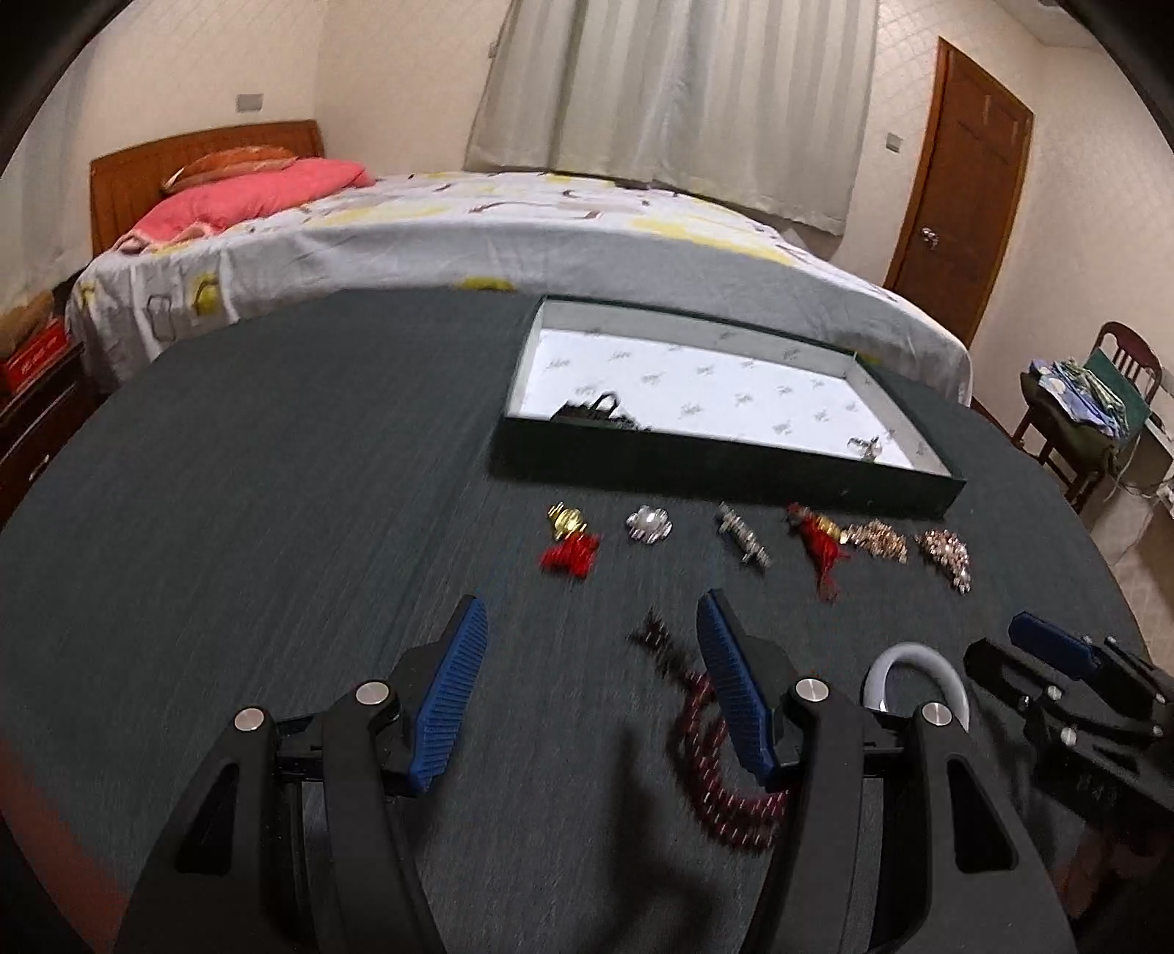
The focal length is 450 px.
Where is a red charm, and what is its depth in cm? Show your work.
Location: (572, 555)
Endpoints: (550, 547), (594, 558)
Size in the image = sqrt((594 - 550)^2 + (558 - 547)^2) = 45 px
Physical size: about 2.0 cm
Depth = focal length * physical size / size in the image = 450 * 2.0 / 45 = 20.0 cm
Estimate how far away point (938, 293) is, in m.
1.70
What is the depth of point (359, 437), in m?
0.25
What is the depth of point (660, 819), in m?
0.12
